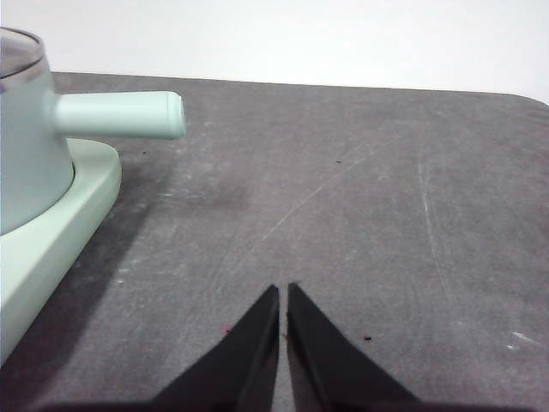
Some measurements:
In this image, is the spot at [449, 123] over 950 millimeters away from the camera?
No
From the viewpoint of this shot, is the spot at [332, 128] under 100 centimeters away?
Yes
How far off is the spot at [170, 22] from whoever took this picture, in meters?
Approximately 0.643 meters.
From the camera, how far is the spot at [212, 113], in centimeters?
Roughly 55.3 centimeters.
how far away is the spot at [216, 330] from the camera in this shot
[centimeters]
Roughly 25.0 centimeters.
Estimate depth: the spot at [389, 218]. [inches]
14.2 inches, roughly.
